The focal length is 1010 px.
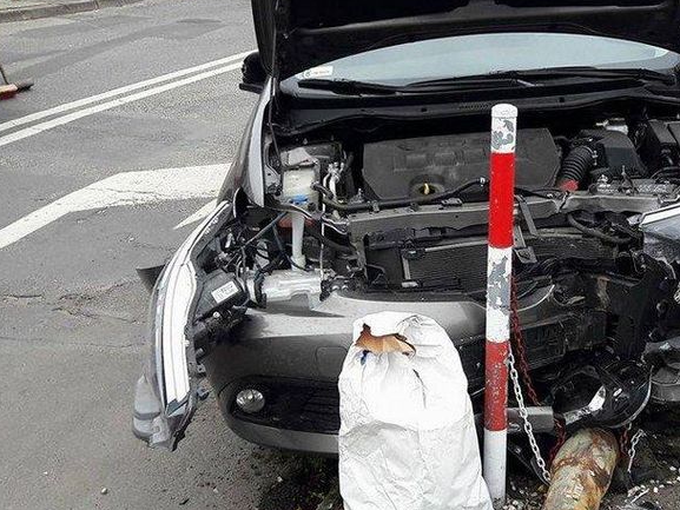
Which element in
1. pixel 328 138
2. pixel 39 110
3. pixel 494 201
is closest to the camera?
pixel 494 201

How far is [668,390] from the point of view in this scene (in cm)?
334

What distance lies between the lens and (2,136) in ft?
29.5

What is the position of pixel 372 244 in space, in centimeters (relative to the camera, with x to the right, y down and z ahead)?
(12, -4, 348)

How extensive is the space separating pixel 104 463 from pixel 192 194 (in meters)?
3.49

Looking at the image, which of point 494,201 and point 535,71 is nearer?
point 494,201

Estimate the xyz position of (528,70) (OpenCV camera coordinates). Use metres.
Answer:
(0.89, -0.87, 4.69)

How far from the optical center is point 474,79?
4.63m

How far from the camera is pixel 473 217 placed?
358 centimetres

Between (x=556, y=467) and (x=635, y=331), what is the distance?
1.72 feet

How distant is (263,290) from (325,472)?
92cm

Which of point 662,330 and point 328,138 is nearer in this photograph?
point 662,330

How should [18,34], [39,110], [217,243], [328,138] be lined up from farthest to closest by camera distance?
[18,34] > [39,110] > [328,138] > [217,243]

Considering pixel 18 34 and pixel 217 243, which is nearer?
pixel 217 243

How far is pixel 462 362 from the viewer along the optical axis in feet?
10.5

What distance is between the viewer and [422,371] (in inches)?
116

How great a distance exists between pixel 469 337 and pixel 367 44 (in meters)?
2.01

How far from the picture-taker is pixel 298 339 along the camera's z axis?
317 centimetres

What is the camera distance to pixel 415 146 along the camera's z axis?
14.3 feet

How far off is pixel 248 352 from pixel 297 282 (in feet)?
0.90

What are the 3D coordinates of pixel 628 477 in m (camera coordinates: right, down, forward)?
(1.01, 0.78, 3.45)

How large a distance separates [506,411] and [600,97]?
1857mm

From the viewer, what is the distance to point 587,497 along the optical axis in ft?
10.2
